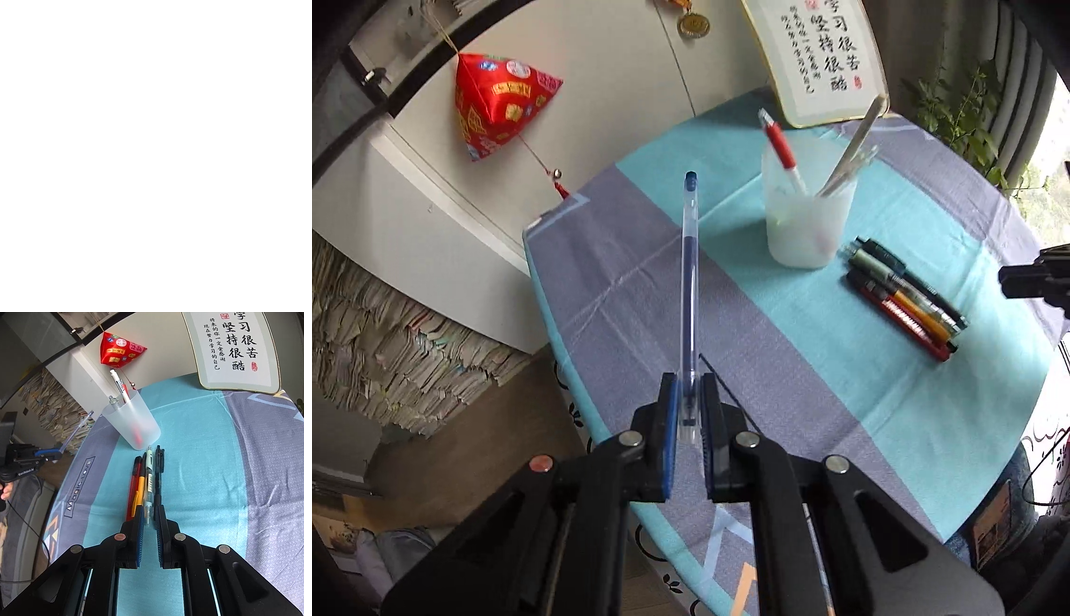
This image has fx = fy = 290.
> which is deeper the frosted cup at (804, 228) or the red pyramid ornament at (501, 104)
the red pyramid ornament
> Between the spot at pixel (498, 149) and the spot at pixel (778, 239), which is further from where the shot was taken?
the spot at pixel (498, 149)
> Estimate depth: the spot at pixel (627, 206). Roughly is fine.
approx. 0.33m
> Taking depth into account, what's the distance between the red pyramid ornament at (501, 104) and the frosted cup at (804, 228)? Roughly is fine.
approx. 0.40m
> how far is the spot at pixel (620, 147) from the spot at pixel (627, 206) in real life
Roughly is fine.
approx. 0.33m
